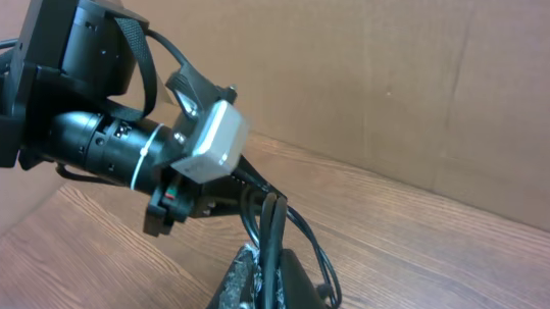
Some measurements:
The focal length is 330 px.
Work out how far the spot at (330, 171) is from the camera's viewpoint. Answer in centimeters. 75.9 centimeters
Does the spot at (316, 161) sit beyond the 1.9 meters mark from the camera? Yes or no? No
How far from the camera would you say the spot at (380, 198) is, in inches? 26.9 inches
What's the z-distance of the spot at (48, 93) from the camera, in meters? 0.223 meters
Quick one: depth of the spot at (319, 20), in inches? 21.2 inches
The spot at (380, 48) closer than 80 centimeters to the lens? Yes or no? Yes
